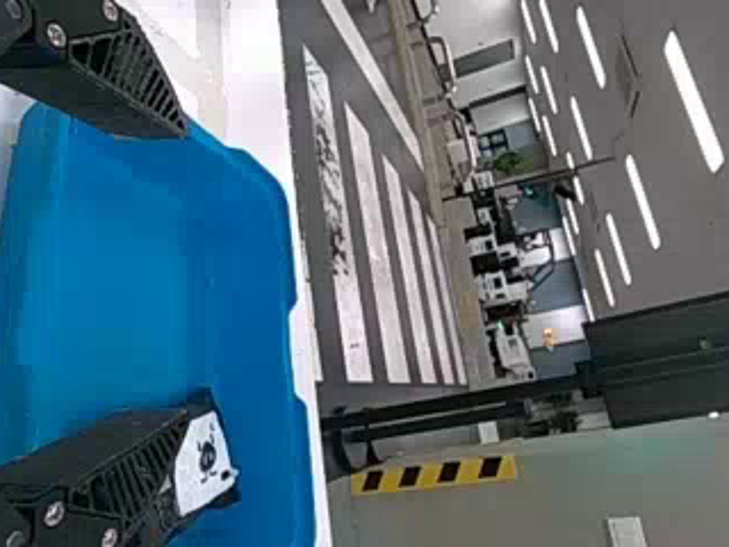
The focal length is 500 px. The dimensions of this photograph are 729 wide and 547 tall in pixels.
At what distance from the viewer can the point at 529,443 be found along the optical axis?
2.43m

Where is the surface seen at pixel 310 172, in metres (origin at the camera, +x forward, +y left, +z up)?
(2.896, 0.313, 0.594)

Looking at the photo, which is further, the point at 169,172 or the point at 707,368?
the point at 707,368

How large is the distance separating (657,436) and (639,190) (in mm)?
4519

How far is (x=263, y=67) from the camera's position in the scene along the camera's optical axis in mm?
685

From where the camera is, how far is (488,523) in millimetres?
2157

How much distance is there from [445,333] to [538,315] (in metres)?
3.68

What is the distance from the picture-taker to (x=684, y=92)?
4.08 metres

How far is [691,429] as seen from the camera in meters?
2.05

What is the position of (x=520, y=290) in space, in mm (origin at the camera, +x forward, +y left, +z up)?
(8558, -2704, -296)

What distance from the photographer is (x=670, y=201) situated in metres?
5.07

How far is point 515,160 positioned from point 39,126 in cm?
810.6

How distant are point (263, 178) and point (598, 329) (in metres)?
1.44

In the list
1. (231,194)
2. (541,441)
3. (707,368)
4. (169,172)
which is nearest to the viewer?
(169,172)

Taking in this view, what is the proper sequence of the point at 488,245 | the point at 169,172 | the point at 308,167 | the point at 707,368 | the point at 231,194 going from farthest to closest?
the point at 488,245, the point at 308,167, the point at 707,368, the point at 231,194, the point at 169,172

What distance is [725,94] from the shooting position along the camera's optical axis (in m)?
3.54

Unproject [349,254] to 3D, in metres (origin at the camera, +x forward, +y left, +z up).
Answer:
(3.205, 0.095, 0.125)

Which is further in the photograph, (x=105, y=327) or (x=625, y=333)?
(x=625, y=333)

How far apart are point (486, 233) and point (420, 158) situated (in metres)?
2.12

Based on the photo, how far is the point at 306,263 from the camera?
2549mm

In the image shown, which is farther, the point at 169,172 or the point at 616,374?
the point at 616,374

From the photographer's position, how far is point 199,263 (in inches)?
17.29

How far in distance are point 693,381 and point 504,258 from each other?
23.488 ft
